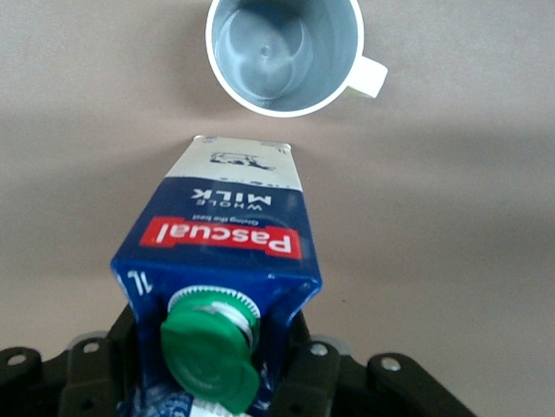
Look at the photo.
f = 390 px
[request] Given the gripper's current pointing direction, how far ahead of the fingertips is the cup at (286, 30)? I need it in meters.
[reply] 0.135 meters
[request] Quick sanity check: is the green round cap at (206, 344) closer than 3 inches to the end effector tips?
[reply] Yes
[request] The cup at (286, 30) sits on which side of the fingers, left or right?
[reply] Right
